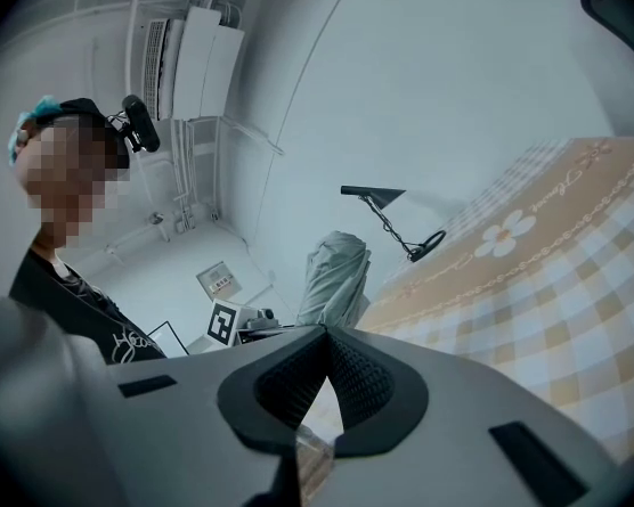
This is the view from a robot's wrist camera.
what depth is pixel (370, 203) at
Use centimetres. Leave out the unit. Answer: 79.6
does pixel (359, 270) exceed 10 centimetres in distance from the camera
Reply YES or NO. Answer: YES
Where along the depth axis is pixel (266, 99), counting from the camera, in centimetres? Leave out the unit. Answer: 118.8
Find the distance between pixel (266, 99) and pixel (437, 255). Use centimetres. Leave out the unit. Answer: 177.9
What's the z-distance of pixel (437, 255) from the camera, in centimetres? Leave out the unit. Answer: 58.0
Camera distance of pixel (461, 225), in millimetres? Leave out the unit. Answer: 575
